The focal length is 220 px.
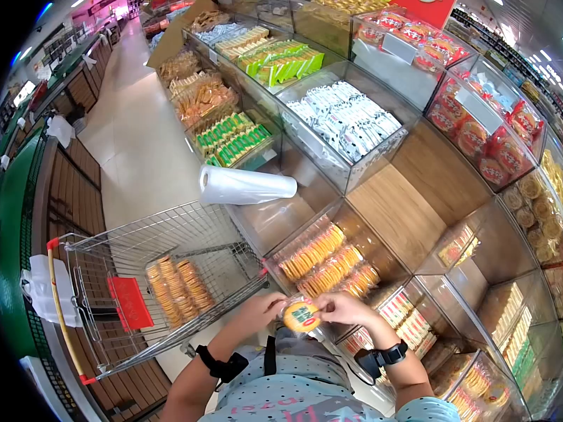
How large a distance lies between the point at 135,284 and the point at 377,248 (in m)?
0.96

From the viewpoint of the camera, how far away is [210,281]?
2.919 ft

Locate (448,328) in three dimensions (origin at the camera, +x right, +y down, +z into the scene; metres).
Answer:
(0.552, 0.418, 0.492)

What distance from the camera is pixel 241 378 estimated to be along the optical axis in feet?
1.12

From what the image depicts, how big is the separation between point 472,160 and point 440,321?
0.55 m

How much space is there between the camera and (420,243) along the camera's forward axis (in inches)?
21.44

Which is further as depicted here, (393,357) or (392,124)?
(392,124)

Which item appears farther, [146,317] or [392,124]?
[146,317]

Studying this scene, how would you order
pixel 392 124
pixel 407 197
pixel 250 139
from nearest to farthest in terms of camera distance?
pixel 392 124
pixel 407 197
pixel 250 139

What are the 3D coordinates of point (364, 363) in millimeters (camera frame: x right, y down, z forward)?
(138, 280, 297)

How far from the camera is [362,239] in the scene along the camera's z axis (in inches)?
28.05

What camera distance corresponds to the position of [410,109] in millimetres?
498

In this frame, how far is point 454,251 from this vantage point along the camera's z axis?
0.48 metres

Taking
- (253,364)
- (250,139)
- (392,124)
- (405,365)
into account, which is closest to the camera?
(405,365)

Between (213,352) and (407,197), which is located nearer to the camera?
(213,352)

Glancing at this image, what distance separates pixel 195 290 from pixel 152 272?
0.25 m

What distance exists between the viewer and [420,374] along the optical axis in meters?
0.25

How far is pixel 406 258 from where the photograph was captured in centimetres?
52.7

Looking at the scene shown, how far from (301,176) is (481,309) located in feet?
2.73

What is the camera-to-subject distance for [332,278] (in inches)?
25.94

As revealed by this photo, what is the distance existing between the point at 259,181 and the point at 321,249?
0.982ft

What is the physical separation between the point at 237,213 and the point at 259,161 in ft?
0.68

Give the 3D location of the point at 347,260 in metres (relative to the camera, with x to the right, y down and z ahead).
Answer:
(0.215, 0.167, 0.682)
